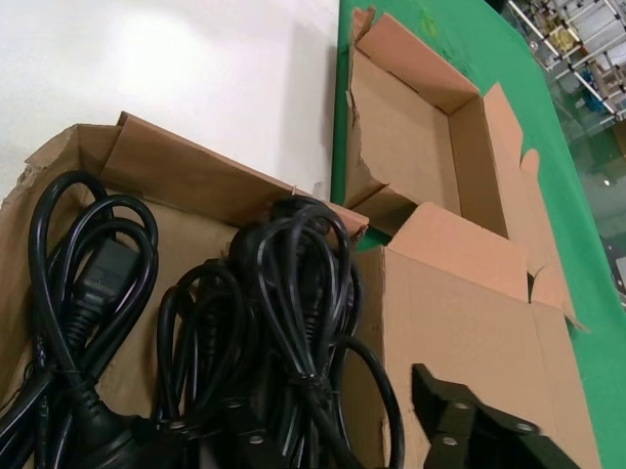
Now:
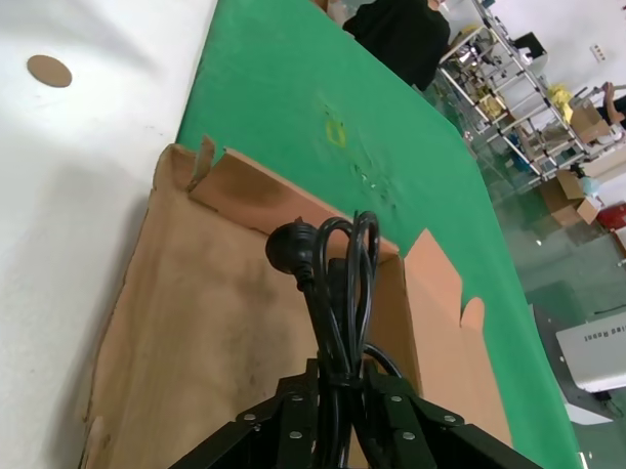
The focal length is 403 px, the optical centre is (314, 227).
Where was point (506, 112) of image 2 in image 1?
[579, 44]
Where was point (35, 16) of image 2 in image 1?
out of view
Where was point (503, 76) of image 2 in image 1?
[579, 5]
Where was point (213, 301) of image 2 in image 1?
[374, 102]
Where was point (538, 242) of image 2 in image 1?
[606, 182]
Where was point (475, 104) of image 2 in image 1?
[545, 38]
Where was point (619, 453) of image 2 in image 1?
out of view
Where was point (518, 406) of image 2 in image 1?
[563, 227]
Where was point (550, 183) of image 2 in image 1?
[625, 123]
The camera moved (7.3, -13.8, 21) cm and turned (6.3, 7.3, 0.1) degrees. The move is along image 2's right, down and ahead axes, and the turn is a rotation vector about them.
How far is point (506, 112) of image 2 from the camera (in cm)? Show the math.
Match in image 1: (579, 44)
Lens distortion: small
Corrected for the turn = (579, 44) rotated by (-6.3, -7.3, -0.1) degrees = (502, 105)
Shift in y = 105 - 112 = -7 px, too small to triangulate
Estimated depth ≈ 427.7 cm
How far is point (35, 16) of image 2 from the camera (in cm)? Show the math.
Match in image 1: out of view, so can't triangulate
Estimated depth ≈ 28.0 cm
